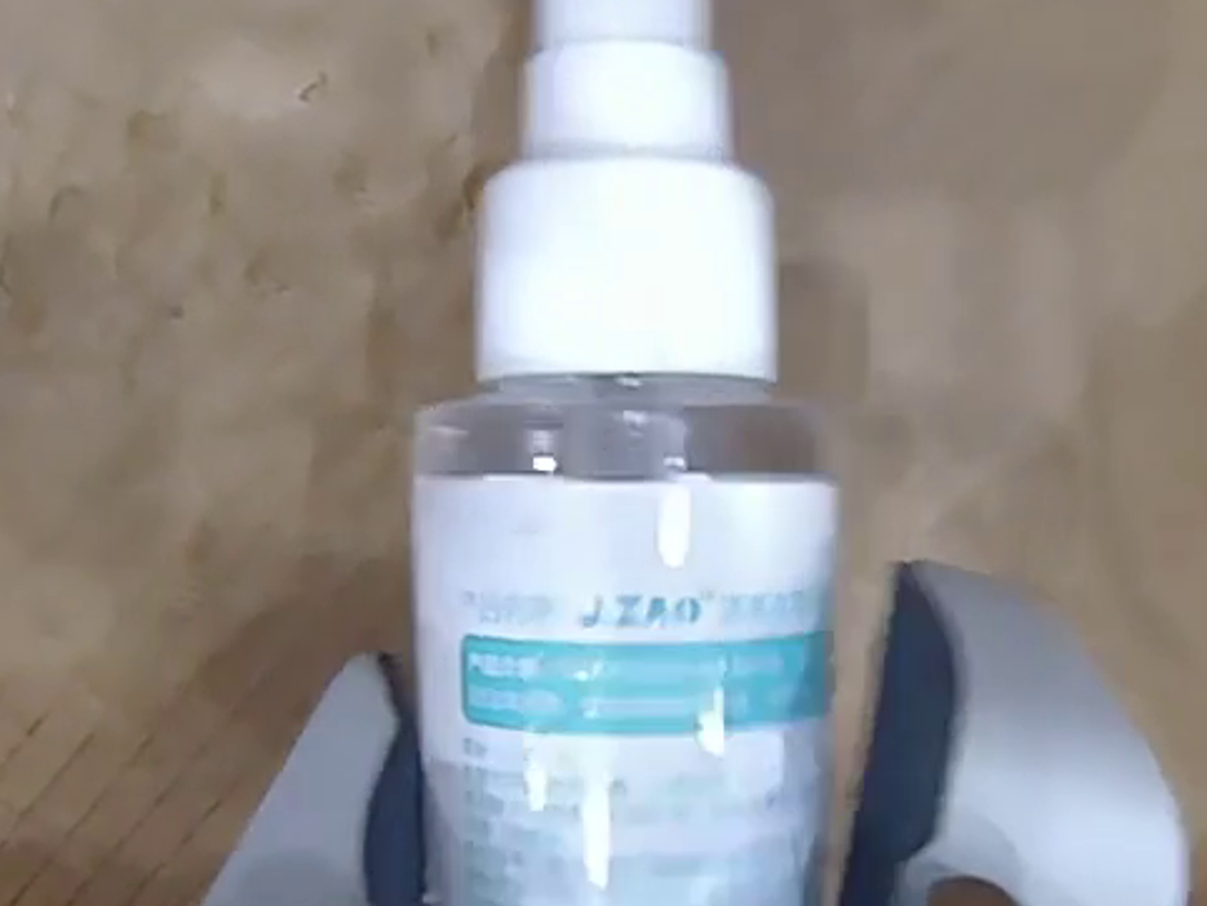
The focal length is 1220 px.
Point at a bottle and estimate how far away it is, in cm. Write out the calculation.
Location: (629, 504)
Opposite edges: (416, 644), (830, 644)
Apparent span = 830 − 416 = 414 px
Actual span ≈ 3.6 cm
Distance from the camera = focal length × actual span ÷ apparent span = 1220 × 3.6 ÷ 414 = 10.6 cm
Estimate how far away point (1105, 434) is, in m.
0.17
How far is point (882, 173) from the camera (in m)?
0.14
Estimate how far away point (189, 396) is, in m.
0.15
